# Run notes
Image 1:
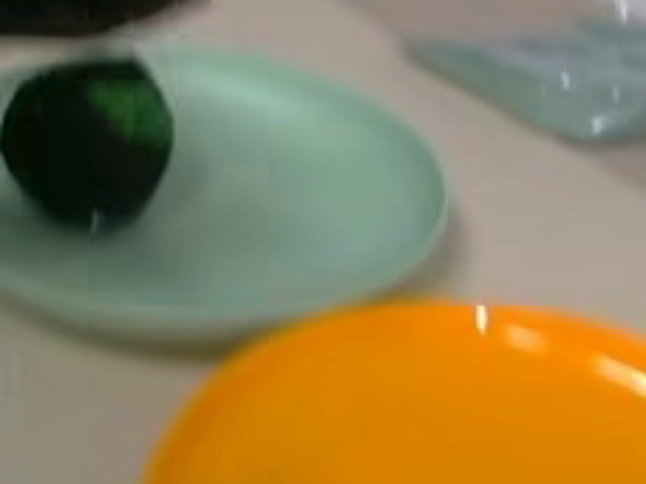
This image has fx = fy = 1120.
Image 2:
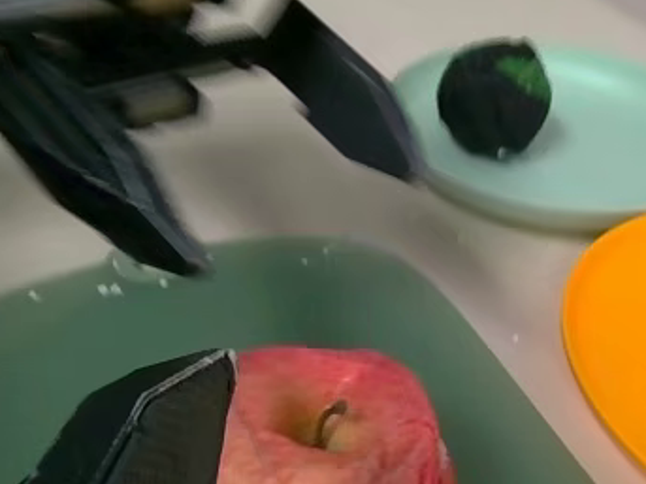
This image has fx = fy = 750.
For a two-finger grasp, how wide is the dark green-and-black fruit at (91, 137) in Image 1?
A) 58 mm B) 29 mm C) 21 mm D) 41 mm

A) 58 mm

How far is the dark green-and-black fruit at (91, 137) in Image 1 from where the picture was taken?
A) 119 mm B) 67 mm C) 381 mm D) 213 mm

C) 381 mm

